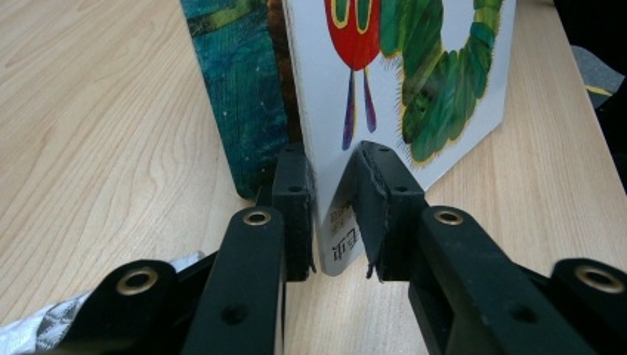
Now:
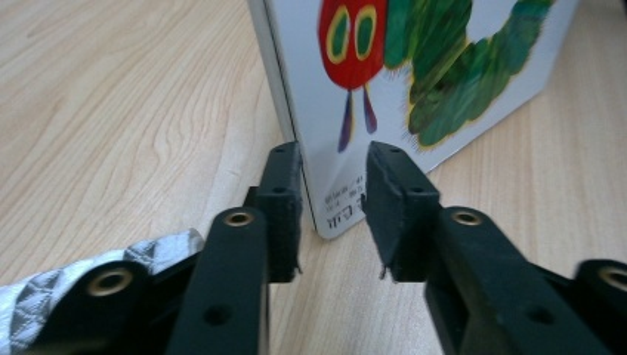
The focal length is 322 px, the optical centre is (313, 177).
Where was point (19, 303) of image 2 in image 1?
[40, 336]
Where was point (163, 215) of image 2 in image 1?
[166, 239]
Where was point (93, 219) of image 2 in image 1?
[97, 248]
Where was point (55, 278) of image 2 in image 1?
[72, 309]
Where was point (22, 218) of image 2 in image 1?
[25, 251]
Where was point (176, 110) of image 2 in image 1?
[168, 135]
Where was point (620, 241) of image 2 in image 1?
[569, 235]
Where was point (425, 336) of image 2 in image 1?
[414, 332]
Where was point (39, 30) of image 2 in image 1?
[17, 58]
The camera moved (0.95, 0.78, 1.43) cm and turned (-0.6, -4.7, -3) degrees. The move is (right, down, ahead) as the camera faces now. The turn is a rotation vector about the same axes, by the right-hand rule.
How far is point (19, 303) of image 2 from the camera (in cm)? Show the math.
Same point in image 1: (40, 336)
Lens distortion: small
Without the rotation = (40, 336) rotated by (0.6, 4.7, 3) degrees = (77, 309)
Shift in x = 77 - 19 = 58 px
Pixels from centre = 77 - 313 = -236 px
Depth = (focal length · move right - pixels from centre · move ahead) / shift = (322 · 0.95 - (-236) · 1.43) / 58 = (305.9 - (-337.48)) / 58 = 643.38 / 58 = 11.1 cm
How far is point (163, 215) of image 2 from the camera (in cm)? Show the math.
Same point in image 1: (166, 239)
Lens distortion: small
Without the rotation = (166, 239) rotated by (0.6, 4.7, 3) degrees = (194, 227)
Shift in x = 194 - 163 = 31 px
Pixels from centre = 194 - 313 = -119 px
Depth = (focal length · move right - pixels from centre · move ahead) / shift = (322 · 0.95 - (-119) · 1.43) / 31 = (305.9 - (-170.17)) / 31 = 476.07 / 31 = 15.4 cm
